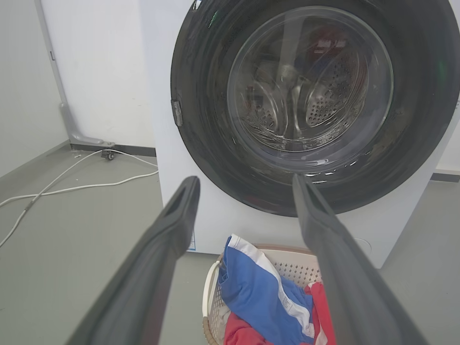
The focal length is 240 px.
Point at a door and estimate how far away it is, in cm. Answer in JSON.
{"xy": [201, 144], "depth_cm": 46.1}
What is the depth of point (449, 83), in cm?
36.8
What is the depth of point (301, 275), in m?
0.580
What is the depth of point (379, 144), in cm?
45.3
